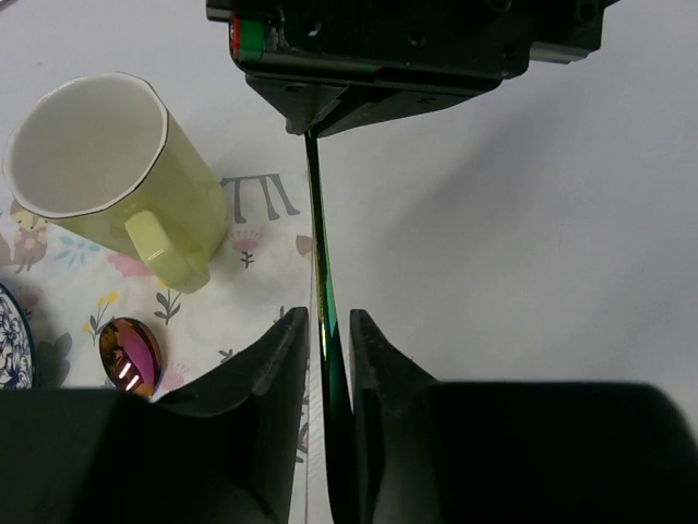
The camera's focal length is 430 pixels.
**How far is the surface at (265, 140) from me, looking through this camera? Roughly is fine.**
Approximately 32 cm.

**What distance is there between the surface at (268, 129) and the surface at (473, 262)? Roughly is fine.**
roughly 18 cm

**For this image, determine the depth of the surface at (360, 271). Roughly is fine.**
About 28 cm.

**Pick the farther one: the surface at (473, 262) or the surface at (268, 129).**
The farther one is the surface at (268, 129).

**What distance is the surface at (436, 341) from the camera at? Roughly is fine.**
26 cm.

**distance from camera to the surface at (553, 126)? Roughly is fine.**
It's 30 cm away.

**How far off is the surface at (553, 126) from the surface at (265, 140)? Roughly is fine.**
They're about 21 cm apart.

